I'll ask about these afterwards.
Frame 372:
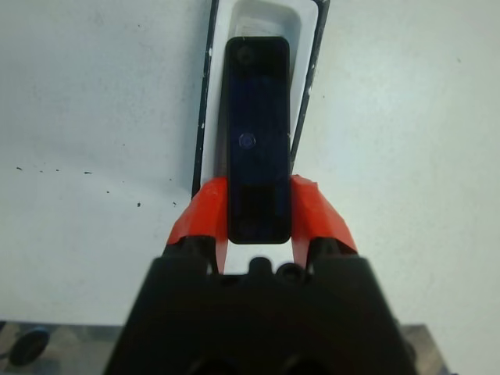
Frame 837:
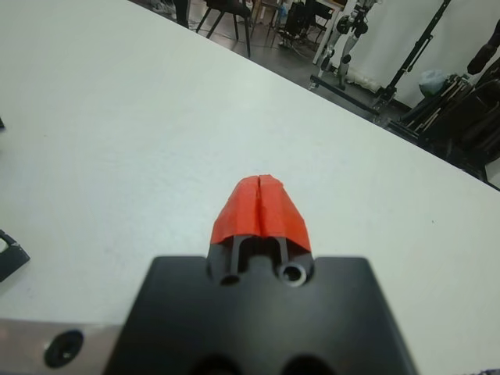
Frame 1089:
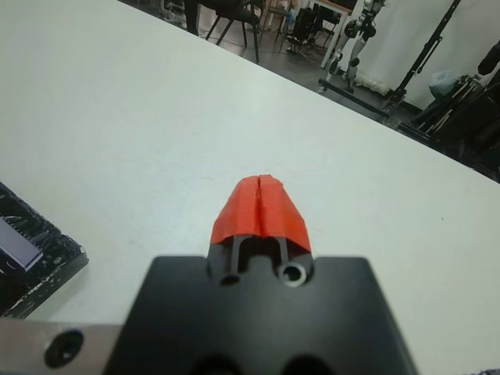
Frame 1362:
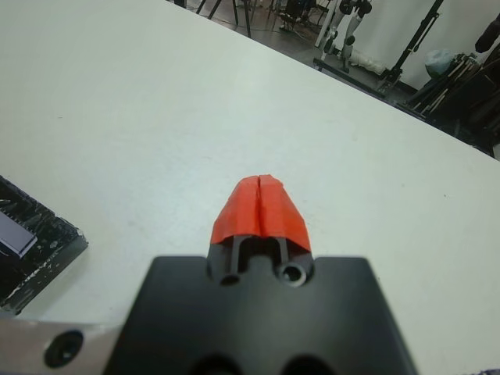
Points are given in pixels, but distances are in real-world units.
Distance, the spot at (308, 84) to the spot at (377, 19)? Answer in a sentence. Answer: Going straight from the spot at (308, 84) to the spot at (377, 19) covers 124.7 inches.
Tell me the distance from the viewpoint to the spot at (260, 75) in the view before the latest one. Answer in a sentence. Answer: The depth at the spot at (260, 75) in the view before the latest one is 20.1 inches.
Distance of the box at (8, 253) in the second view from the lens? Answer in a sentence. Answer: Relative to the camera, the box at (8, 253) in the second view sits at a depth of 5.3 inches.
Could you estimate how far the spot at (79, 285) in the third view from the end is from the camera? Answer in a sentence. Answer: The spot at (79, 285) in the third view from the end has a depth from the camera of 6.0 inches.
